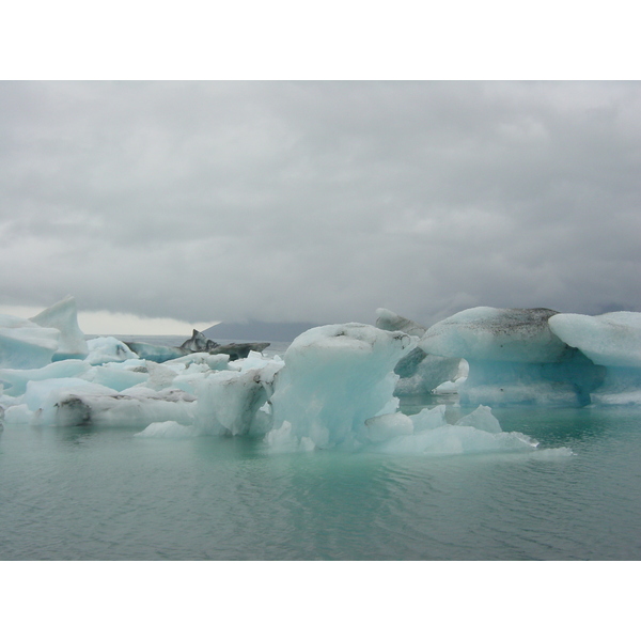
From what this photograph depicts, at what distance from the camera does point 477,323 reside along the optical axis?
14.9 m

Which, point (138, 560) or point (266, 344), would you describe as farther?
point (266, 344)

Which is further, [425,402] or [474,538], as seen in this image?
[425,402]

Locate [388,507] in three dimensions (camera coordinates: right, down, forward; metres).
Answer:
(0.56, 1.56, 4.75)

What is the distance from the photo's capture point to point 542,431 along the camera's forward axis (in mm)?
9922

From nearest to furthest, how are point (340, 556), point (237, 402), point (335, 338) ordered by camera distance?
point (340, 556), point (335, 338), point (237, 402)

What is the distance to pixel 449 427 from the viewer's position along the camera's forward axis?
7703 millimetres

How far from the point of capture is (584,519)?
4414 millimetres

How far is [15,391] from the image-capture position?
15281 mm

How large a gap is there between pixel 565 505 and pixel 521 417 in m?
8.03

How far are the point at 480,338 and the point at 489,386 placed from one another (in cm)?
191

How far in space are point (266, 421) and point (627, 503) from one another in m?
6.35

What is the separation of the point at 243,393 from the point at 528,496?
528 centimetres

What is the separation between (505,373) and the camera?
15766 millimetres

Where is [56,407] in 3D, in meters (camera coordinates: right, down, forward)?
(-5.11, 1.68, 11.04)

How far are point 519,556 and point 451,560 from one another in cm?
47

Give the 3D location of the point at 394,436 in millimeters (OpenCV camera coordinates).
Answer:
(1018, 1589, 7828)

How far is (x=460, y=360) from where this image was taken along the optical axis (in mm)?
22719

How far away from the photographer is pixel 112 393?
40.0 ft

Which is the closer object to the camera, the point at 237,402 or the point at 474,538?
the point at 474,538

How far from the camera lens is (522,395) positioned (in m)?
15.3

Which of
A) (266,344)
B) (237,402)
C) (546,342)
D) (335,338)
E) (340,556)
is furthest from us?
(266,344)

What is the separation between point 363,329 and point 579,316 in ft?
24.7
